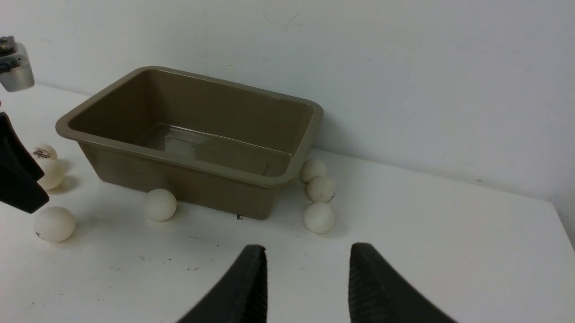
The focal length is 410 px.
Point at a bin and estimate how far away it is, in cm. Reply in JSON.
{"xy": [179, 159], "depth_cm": 48.0}
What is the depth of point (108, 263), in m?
0.456
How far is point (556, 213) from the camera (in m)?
0.626
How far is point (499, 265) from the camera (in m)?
0.522
